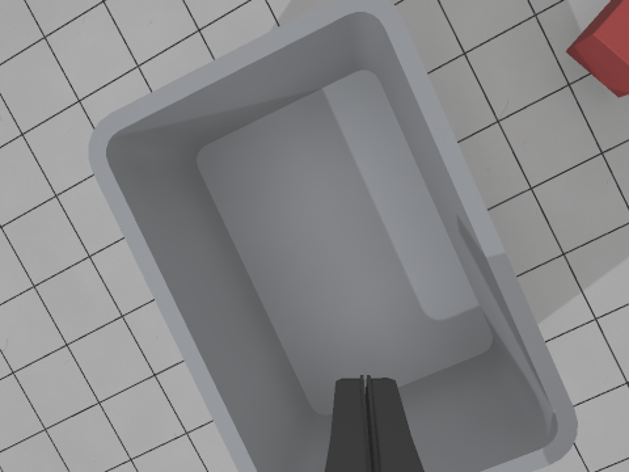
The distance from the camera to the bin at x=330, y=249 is 0.222 meters.
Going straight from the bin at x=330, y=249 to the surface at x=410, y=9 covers 0.099 meters.
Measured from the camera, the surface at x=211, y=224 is 0.209 meters away.
